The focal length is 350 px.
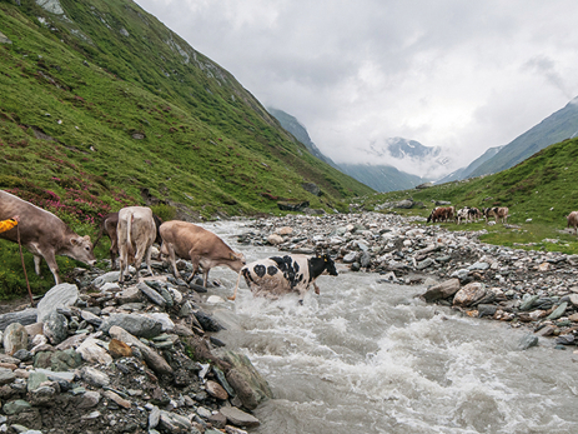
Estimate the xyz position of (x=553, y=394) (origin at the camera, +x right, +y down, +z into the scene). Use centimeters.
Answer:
(631, 420, 746)

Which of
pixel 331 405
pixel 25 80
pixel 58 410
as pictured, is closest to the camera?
pixel 58 410

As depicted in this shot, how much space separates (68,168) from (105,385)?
1122 inches

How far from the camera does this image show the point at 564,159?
5073cm

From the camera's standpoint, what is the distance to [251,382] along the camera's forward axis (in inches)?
303

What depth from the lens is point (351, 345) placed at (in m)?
10.5

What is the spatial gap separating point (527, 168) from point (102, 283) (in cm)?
6706

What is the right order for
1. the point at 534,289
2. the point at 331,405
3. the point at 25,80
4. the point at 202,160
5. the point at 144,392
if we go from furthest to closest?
the point at 202,160
the point at 25,80
the point at 534,289
the point at 331,405
the point at 144,392

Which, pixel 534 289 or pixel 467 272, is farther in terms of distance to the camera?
pixel 467 272

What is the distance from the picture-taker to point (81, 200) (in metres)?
21.9

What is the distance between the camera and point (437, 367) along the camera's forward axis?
9081 mm

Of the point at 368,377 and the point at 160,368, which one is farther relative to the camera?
the point at 368,377

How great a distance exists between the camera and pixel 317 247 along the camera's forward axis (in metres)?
26.0

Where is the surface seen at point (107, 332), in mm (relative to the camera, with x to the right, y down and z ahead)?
(-3393, 2223, 7307)

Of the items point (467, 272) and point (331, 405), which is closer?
point (331, 405)

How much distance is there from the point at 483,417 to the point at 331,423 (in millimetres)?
3279

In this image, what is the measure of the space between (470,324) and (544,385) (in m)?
4.04

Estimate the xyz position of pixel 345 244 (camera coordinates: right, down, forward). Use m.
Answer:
(4.46, 2.06, 25.64)

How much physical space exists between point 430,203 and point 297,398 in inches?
2955

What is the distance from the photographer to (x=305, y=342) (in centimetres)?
1059

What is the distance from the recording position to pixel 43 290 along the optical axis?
11.1 meters

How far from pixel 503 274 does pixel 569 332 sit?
234 inches

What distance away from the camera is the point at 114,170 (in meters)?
39.3
